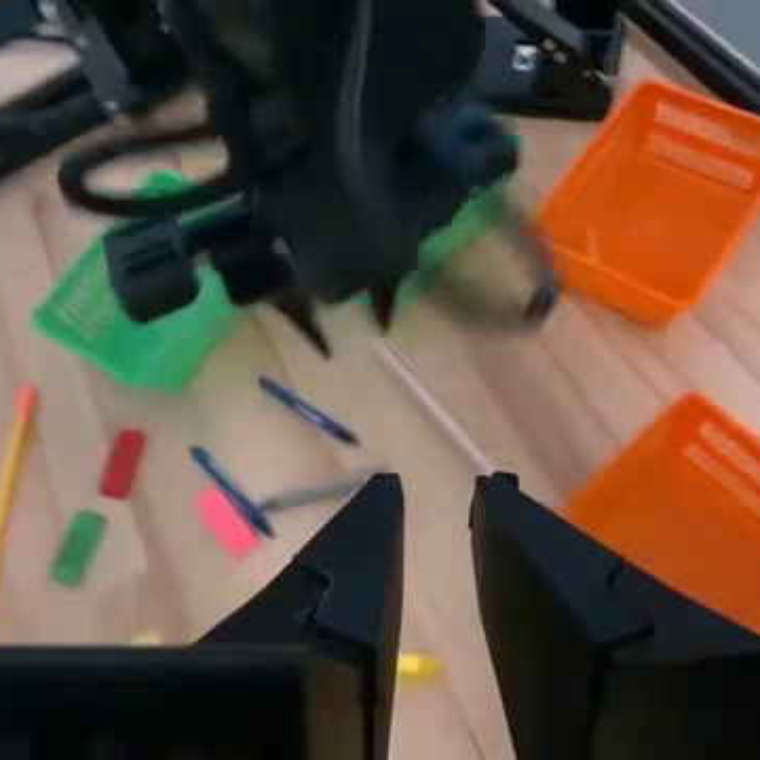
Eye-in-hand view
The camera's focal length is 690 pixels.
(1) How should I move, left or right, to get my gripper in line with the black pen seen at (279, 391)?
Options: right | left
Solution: left
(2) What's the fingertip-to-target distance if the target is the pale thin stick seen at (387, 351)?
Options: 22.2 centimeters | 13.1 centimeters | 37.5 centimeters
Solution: 37.5 centimeters
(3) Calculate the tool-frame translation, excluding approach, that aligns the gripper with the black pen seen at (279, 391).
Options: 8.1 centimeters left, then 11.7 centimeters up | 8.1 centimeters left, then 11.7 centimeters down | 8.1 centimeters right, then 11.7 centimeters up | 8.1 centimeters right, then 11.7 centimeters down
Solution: 8.1 centimeters left, then 11.7 centimeters down
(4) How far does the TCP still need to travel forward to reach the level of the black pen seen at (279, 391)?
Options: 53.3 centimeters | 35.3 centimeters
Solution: 35.3 centimeters
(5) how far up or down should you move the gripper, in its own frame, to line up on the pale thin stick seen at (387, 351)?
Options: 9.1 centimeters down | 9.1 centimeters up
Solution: 9.1 centimeters down
